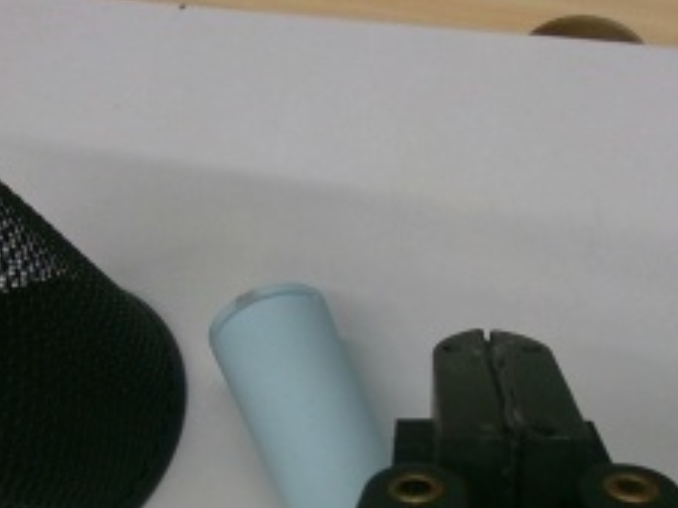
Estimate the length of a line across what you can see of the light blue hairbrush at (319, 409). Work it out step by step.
Actual size ≈ 2.6 cm
Opposite edges: (255, 438), (362, 391)
Size in the image = sqrt((362 - 255)^2 + (438 - 391)^2) = 117 px
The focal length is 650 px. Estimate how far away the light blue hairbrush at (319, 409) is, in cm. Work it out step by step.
Depth = focal length * actual size / size in the image = 650 * 2.6 / 117 = 14.4 cm
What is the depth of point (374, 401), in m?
0.173
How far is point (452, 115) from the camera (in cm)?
20.7
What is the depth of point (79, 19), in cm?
24.2
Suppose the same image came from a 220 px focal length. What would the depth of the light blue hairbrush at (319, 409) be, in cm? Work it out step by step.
Depth = focal length * actual size / size in the image = 220 * 2.6 / 117 = 4.9 cm
